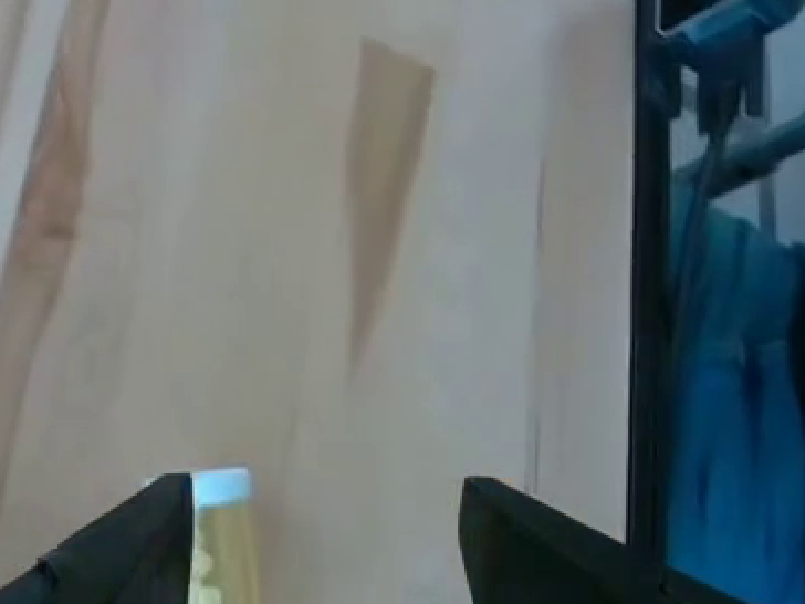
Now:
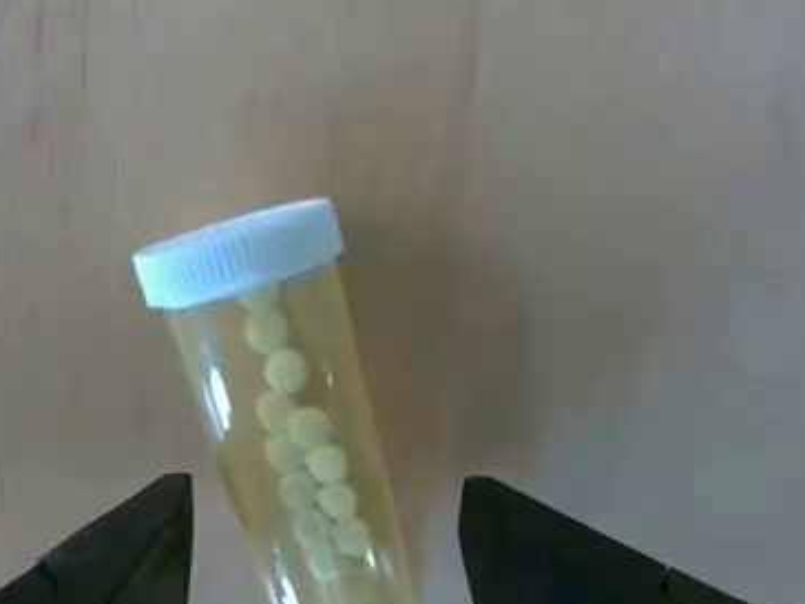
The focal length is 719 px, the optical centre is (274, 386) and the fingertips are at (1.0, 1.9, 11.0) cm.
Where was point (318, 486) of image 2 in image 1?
out of view
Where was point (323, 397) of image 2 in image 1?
[221, 581]
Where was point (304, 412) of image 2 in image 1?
[207, 589]
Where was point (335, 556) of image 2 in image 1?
out of view
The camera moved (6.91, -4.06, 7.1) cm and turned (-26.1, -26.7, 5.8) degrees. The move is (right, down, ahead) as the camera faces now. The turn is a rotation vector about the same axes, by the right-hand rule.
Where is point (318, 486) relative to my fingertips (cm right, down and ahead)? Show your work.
In image 1: out of view, so can't triangulate
Depth by eye ≈ 10.5 cm
Right of the camera = (x − centre x) × depth ÷ focal length = (318 − 274) × 10.5 ÷ 719 = 0.6 cm
Down from the camera = (y − centre y) × depth ÷ focal length = (486 − 386) × 10.5 ÷ 719 = 1.5 cm
From the fingertips = (right, down, depth) − fingertips = (0.6, 1.5, 10.5) − (1.0, 1.9, 11.0) = (-0.4, -0.4, -0.5) cm
Between the fingers? yes
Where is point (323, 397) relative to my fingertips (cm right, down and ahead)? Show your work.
In image 1: (221, 581)
Lens distortion: small
With the camera's turn undone = (221, 581) rotated by (26.1, 26.7, -5.8) degrees = (580, 230)
Parallax in x = 580 − 323 = 257 px
Pixels from centre = 580 − 274 = 306 px
Depth = (focal length × move right − pixels from centre × move ahead) ÷ parallax = (719 × 6.91 − 306 × 7.1) ÷ 257 = (4968.29 − 2172.6) ÷ 257 = 2795.69 ÷ 257 = 10.9 cm
Right of the camera = (x − centre x) × depth ÷ focal length = (323 − 274) × 10.9 ÷ 719 = 0.7 cm
Down from the camera = (y − centre y) × depth ÷ focal length = (397 − 386) × 10.9 ÷ 719 = 0.2 cm
From the fingertips = (right, down, depth) − fingertips = (0.7, 0.2, 10.9) − (1.0, 1.9, 11.0) = (-0.3, -1.7, -0.1) cm
Between the fingers? maybe
